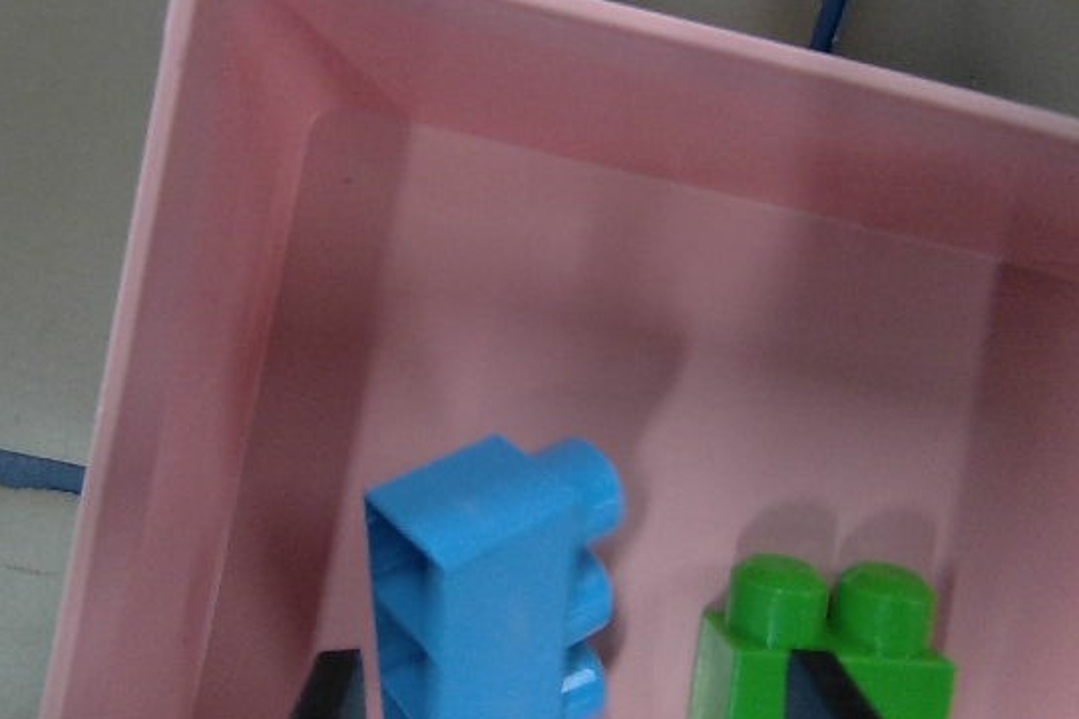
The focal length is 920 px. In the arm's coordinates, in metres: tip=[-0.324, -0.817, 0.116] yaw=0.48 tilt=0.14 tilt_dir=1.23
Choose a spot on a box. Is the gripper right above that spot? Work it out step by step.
Box: at (456, 206)
Where the gripper would land: (546, 597)
Offset right in the picture ~ -0.017 m
Offset up in the picture ~ 0.098 m
Picture right, in the arm's axes = (cos(yaw), sin(yaw)) = (cos(0.48), sin(0.48)) = (0.887, 0.462)
Picture up, in the arm's axes = (-sin(yaw), cos(yaw)) = (-0.462, 0.887)
Move = offset right * picture right + offset up * picture up = -0.017 * (0.887, 0.462) + 0.098 * (-0.462, 0.887) = (-0.060, 0.079) m
Target = tip + move = (-0.324, -0.817) + (-0.060, 0.079) = (-0.384, -0.738) m
Distance to move = sqrt((-0.060)**2 + 0.079**2) = 0.099 m
Lined up (within 0.02 m)? 0.099 >= 0.02, so no
